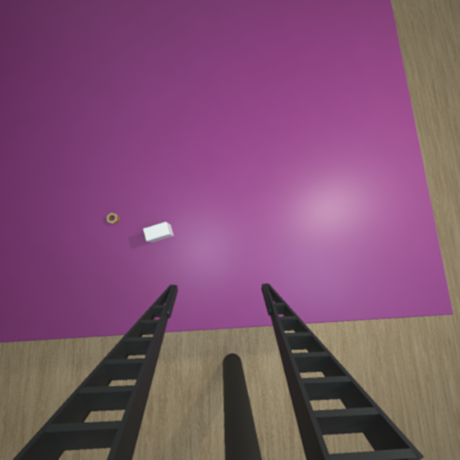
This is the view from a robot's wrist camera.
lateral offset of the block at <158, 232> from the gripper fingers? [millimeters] left: 96 millimeters
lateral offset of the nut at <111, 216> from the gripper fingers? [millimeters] left: 182 millimeters
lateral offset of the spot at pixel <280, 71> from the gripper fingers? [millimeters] right: 127 millimeters
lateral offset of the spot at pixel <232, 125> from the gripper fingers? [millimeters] right: 27 millimeters
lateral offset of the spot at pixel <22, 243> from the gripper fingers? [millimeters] left: 320 millimeters
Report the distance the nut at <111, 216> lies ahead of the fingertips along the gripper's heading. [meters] 0.183 meters
